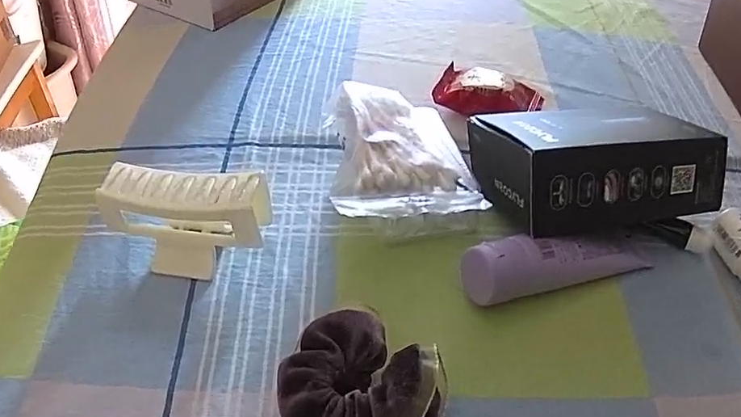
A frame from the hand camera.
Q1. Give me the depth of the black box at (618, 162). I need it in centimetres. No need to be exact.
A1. Around 27 centimetres

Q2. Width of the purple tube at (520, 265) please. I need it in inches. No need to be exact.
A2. Around 1 inch

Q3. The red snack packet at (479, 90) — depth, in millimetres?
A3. Around 365 millimetres

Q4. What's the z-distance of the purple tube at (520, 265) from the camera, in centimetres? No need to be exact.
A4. Around 27 centimetres

